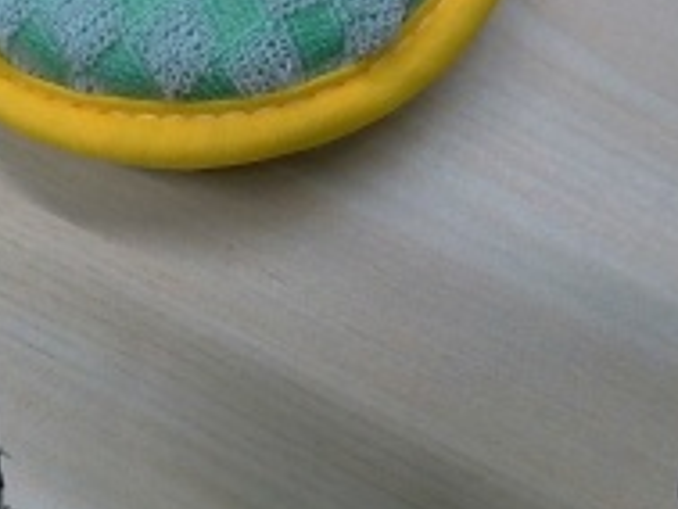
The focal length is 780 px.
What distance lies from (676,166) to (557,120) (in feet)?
0.07

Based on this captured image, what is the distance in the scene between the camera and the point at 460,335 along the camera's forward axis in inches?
5.54

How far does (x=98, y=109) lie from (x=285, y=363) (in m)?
0.05

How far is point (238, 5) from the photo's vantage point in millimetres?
122

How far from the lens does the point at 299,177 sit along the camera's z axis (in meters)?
0.15

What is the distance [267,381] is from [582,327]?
57 millimetres

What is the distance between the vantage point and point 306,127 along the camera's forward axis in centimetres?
12.6

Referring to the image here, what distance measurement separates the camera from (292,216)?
145mm

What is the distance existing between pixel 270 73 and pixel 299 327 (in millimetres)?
45

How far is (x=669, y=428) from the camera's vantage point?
139 mm

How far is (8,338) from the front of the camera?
137mm

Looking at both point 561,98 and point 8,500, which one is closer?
point 8,500

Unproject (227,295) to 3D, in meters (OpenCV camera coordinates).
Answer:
(-0.020, 0.008, 0.140)

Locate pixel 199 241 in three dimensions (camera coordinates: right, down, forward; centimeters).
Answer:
(-2.6, -0.2, 14.3)

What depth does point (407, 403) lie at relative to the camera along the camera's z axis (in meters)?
0.14

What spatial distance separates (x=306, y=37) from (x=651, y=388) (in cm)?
8.4

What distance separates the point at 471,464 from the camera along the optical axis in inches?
5.33

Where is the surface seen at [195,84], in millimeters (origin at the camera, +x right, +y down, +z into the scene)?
(-22, -26, 121)

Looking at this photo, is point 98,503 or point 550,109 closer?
point 98,503

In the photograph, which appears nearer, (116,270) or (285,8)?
(285,8)

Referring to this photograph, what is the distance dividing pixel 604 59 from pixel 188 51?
0.08 meters
